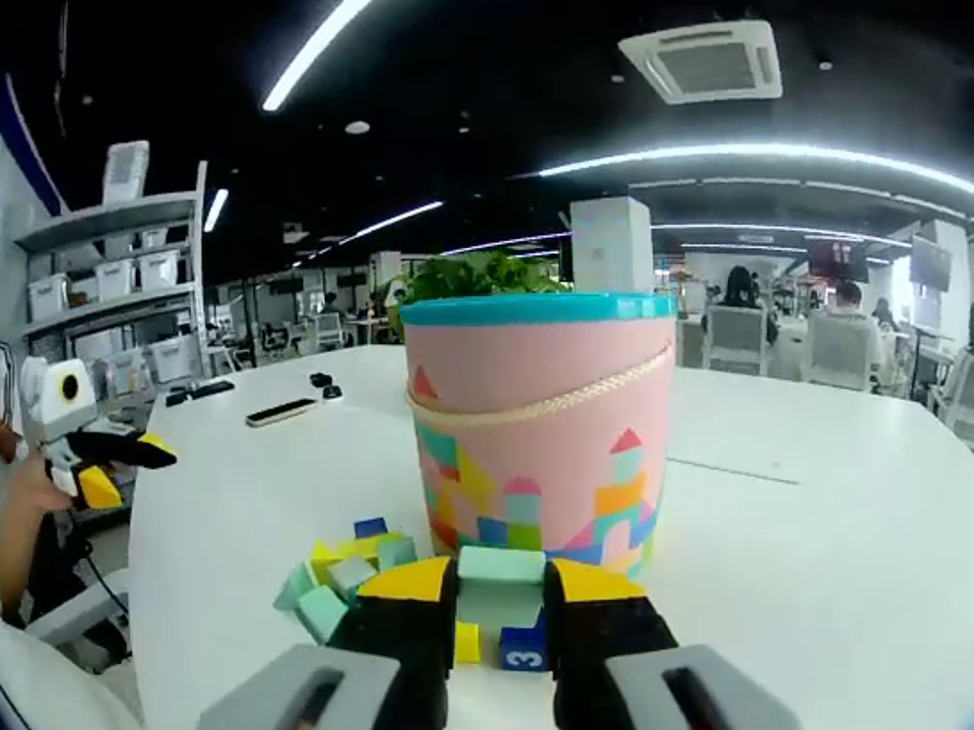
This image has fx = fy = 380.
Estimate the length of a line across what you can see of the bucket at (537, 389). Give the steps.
Real size ~ 15.8 cm
Edges: (418, 434), (666, 434)
Size in pixels = 666 - 418 = 248 px
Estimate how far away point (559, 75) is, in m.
2.003
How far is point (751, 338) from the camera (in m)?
2.069
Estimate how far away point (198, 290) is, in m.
1.599
